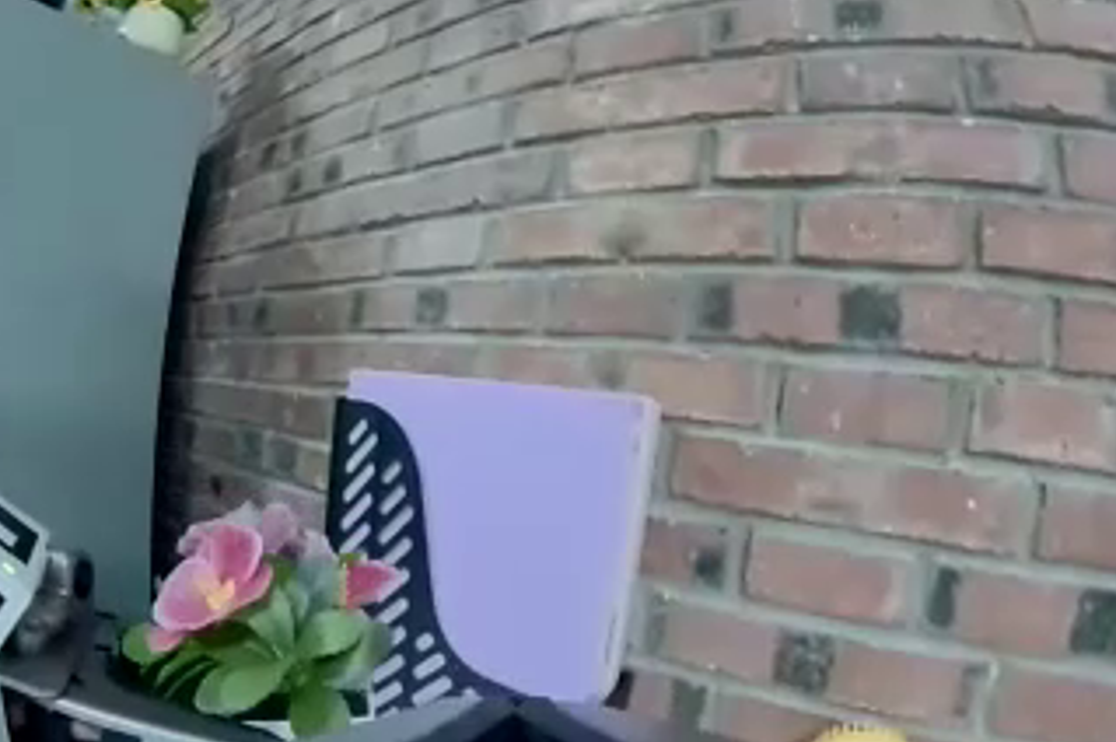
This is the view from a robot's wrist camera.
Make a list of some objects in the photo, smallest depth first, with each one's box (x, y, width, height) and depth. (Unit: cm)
pink flower plant: [122, 504, 284, 234], 18.5 cm
purple binder: [329, 371, 329, 339], 34.2 cm

